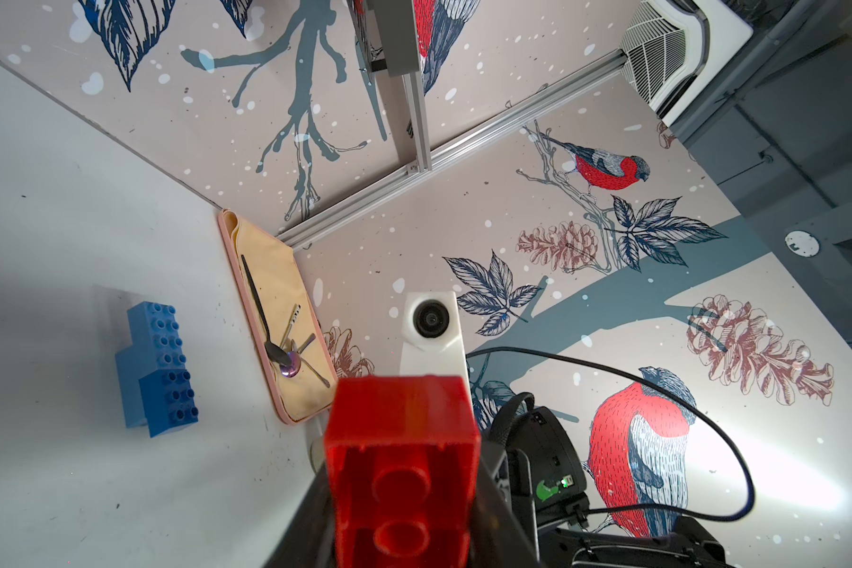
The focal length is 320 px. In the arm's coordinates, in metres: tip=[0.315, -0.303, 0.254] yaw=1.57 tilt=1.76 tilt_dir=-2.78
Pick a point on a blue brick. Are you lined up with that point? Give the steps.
Blue brick: pixel (165, 389)
Where the gripper would land if it went straight down: below the picture
Gap right in the picture ≈ -0.048 m
Gap up in the picture ≈ 0.176 m
Picture right, in the arm's axes = (cos(yaw), sin(yaw)) = (cos(1.57), sin(1.57)) = (0.001, 1.000)
Picture up, in the arm's axes = (-sin(yaw), cos(yaw)) = (-1.000, 0.001)
Move = gap right × picture right + gap up × picture up = -0.048 × (0.001, 1.000) + 0.176 × (-1.000, 0.001) = (-0.176, -0.048) m
Goal = tip + move = (0.315, -0.303) + (-0.176, -0.048) = (0.139, -0.351) m
Length of the move = √((-0.176)² + (-0.048)²) = 0.182 m
Lined up (within 0.02 m)? 0.182 ≥ 0.02, so no
